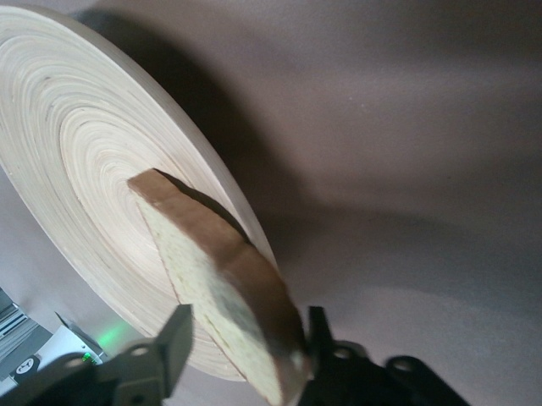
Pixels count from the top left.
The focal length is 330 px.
From where the picture was taken, the spot at pixel (415, 318) is about seven inches away.
The picture puts the spot at pixel (298, 222) at a depth of eight inches.
The estimated depth of the spot at pixel (491, 253) from the camera is six inches.
The range from the camera to the spot at pixel (458, 150) is five inches.
As the crow flies, the spot at pixel (77, 326) to the spot at pixel (413, 315) is thirty-three inches.
